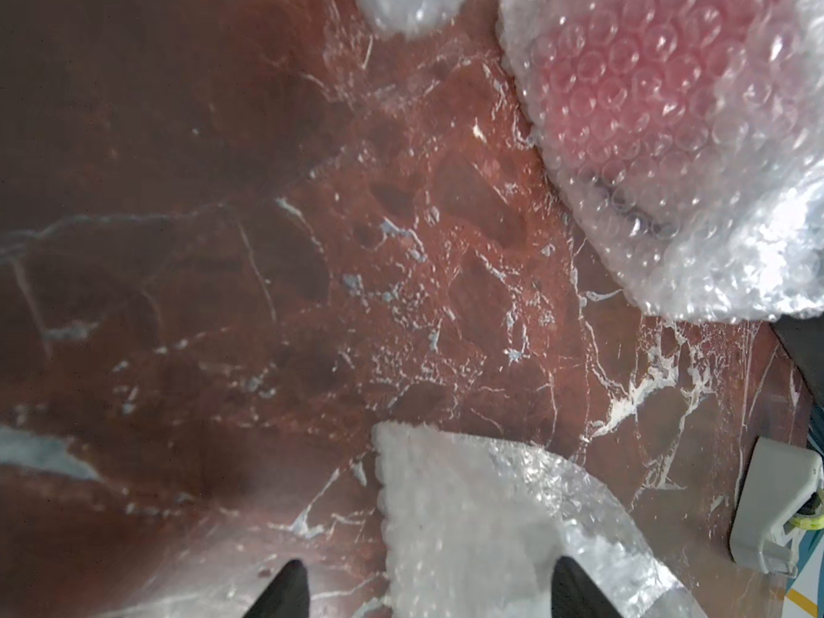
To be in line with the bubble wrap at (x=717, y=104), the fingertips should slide 8.3 centimeters to the right.
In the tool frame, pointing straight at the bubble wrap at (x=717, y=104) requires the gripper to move up.
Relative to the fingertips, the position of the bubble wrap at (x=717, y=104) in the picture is higher.
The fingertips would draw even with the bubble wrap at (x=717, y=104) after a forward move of 7.1 centimeters.
